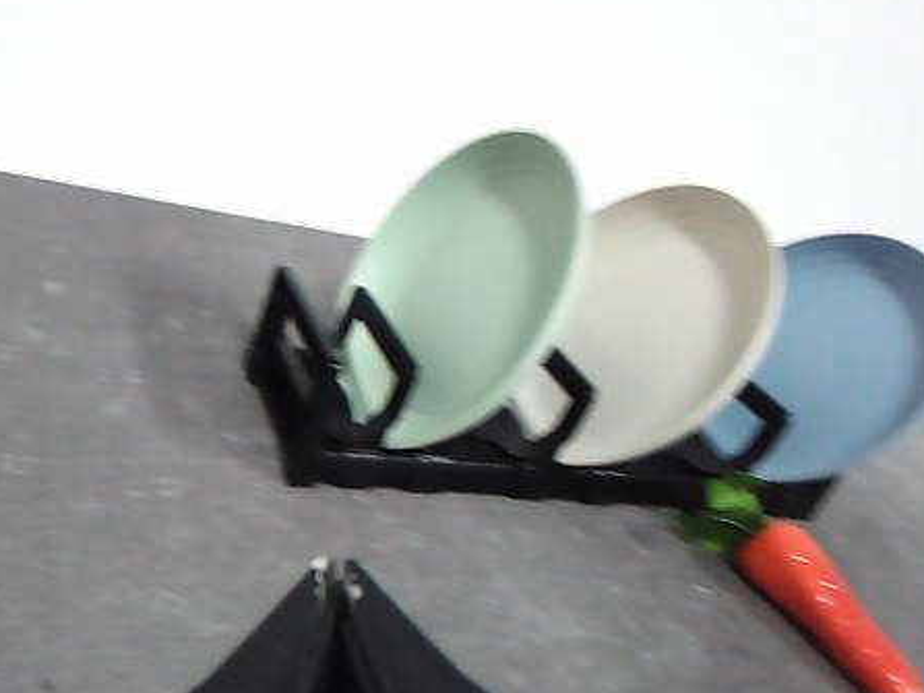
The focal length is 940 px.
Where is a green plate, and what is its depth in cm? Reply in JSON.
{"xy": [476, 282], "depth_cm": 55.5}
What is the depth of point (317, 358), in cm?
49.6
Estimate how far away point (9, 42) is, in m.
0.71
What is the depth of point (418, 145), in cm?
86.7
